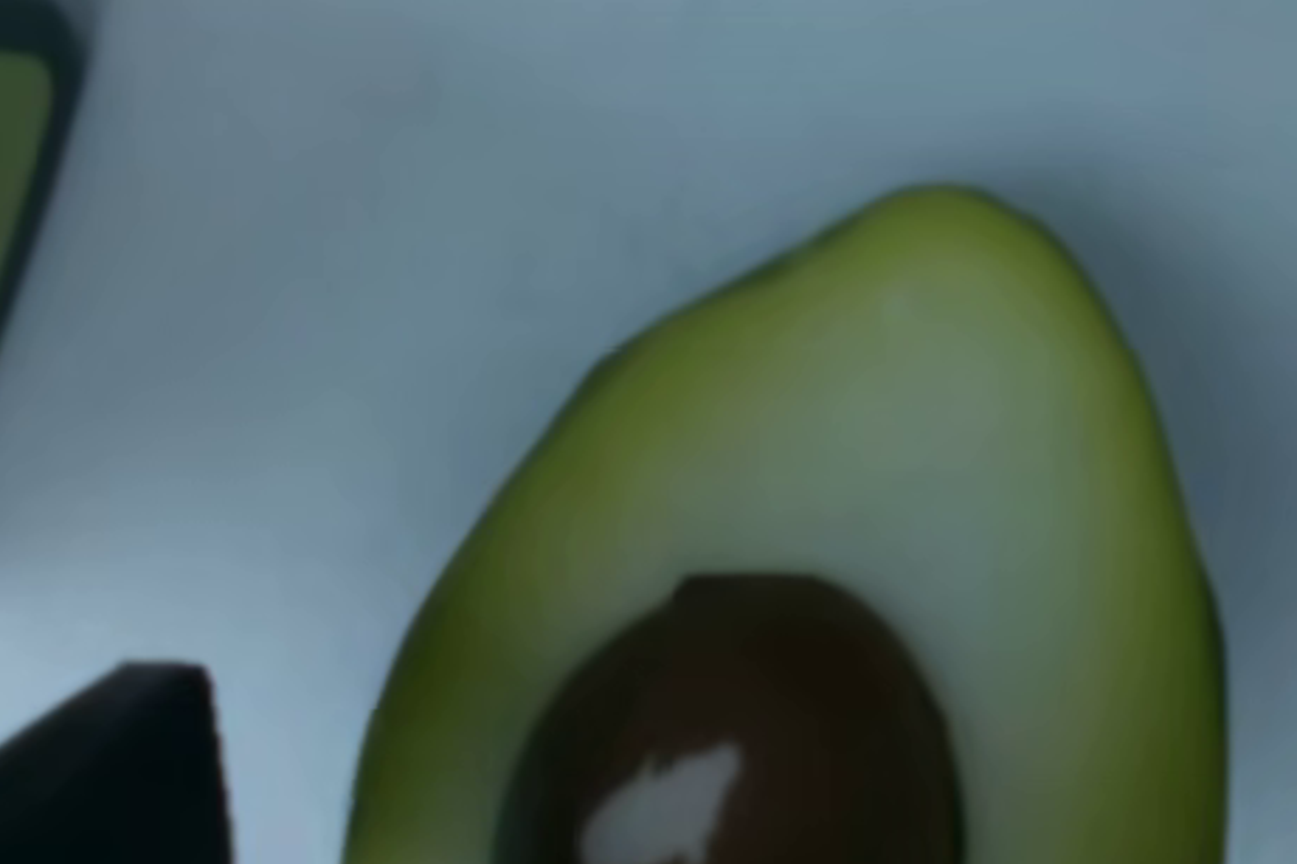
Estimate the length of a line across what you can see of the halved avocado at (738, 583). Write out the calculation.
Physical size ≈ 6.1 cm
Endpoints: (440, 583), (1205, 583)
Size in pixels = 1205 - 440 = 765 px
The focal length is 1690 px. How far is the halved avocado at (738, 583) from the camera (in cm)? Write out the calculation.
Depth = focal length · physical size / size in pixels = 1690 · 6.1 / 765 = 13.5 cm
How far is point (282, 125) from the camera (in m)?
0.162
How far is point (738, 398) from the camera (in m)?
0.135
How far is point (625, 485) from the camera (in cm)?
13.4
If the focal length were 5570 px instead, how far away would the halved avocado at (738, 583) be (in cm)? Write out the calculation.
Depth = focal length · physical size / size in pixels = 5570 · 6.1 / 765 = 44.4 cm
